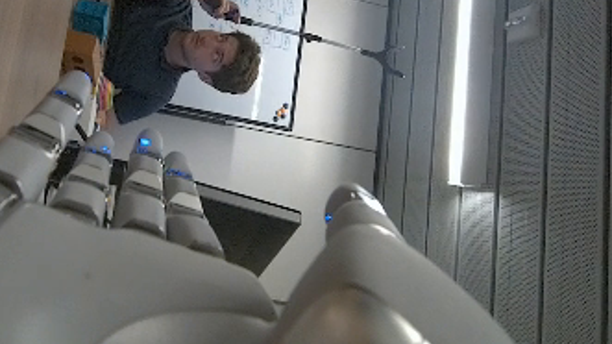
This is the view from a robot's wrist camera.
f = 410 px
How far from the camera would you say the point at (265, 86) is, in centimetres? Around 218.8 centimetres.
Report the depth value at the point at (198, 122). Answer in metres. Close to 2.227 metres.
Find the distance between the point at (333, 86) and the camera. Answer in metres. Around 2.579 metres.
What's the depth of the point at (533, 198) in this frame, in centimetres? Estimated at 178.9 centimetres.
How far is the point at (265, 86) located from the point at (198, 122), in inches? Around 16.6 inches, point to point.
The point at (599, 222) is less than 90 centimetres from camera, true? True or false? False.
